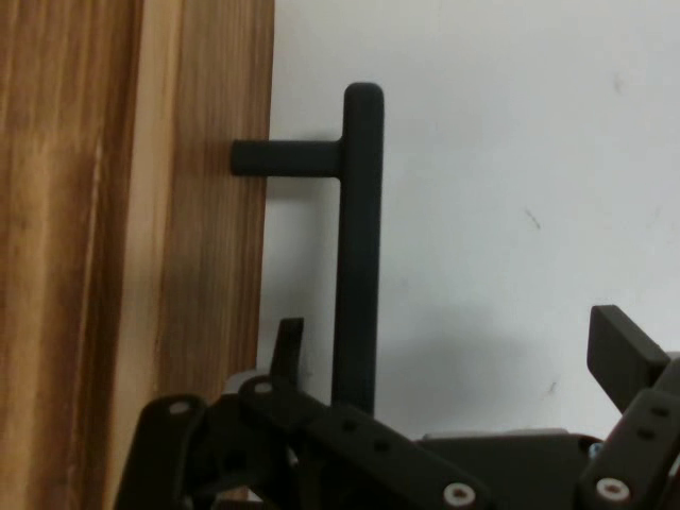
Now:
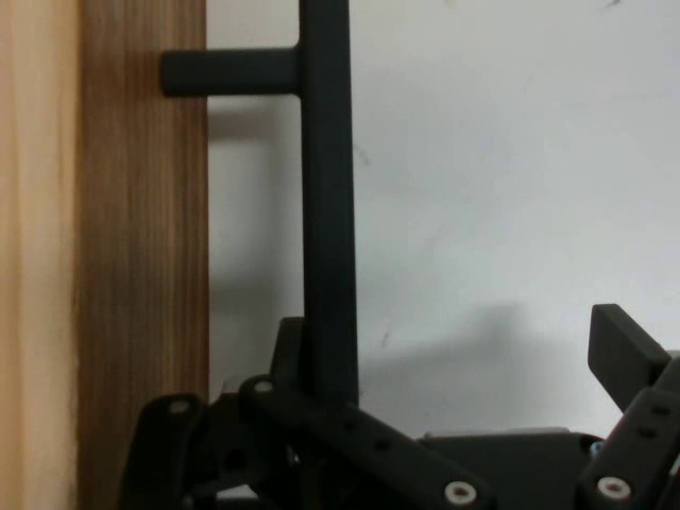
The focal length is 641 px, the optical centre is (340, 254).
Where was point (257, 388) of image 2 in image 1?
on the gripper
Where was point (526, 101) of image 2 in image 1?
out of view
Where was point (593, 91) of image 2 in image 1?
out of view
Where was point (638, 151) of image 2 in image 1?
out of view
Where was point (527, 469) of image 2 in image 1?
on the gripper
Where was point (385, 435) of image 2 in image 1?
on the gripper
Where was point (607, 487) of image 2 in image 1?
on the gripper
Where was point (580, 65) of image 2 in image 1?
out of view
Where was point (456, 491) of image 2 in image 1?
on the gripper
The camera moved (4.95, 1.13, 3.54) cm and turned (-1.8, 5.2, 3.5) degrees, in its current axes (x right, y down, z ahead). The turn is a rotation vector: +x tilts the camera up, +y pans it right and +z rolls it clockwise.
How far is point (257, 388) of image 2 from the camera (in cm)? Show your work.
In image 1: it moves with the camera, so can't triangulate
Estimated depth ~ 13.2 cm
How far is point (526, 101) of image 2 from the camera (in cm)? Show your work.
In image 1: out of view, so can't triangulate
Estimated depth ~ 24.6 cm
